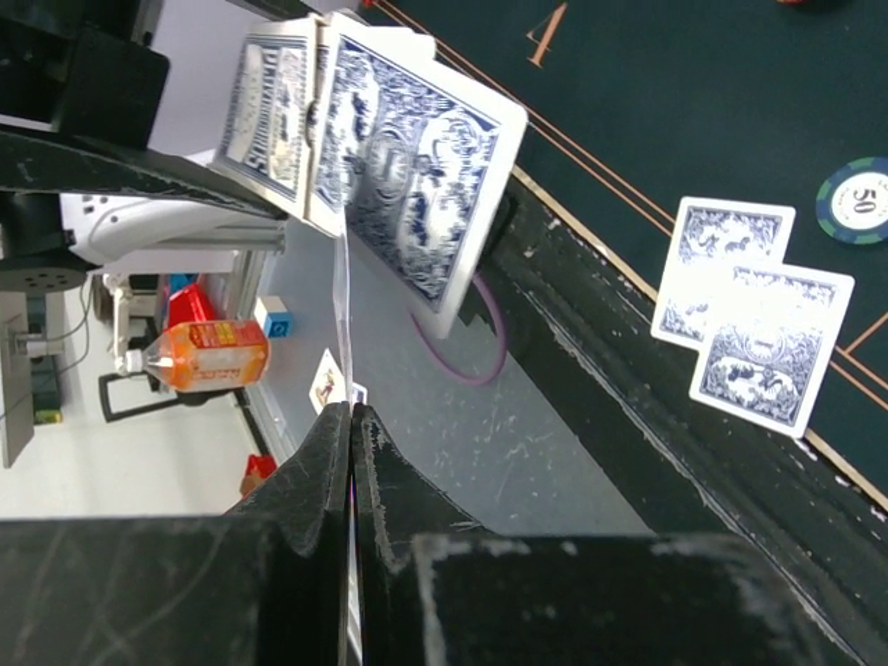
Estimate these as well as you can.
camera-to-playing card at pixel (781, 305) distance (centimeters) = 32.0
